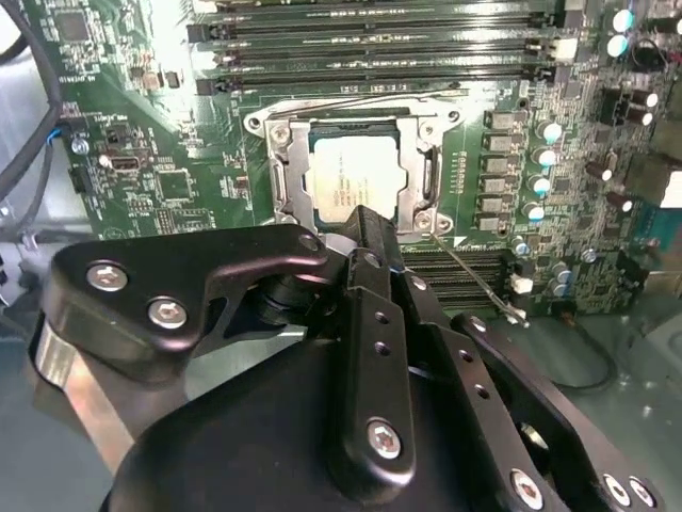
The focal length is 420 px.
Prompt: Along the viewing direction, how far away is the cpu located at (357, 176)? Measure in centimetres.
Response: 20.7 cm

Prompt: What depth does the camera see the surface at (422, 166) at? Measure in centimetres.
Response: 20.6 cm

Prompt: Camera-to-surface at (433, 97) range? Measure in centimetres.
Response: 19.7 cm

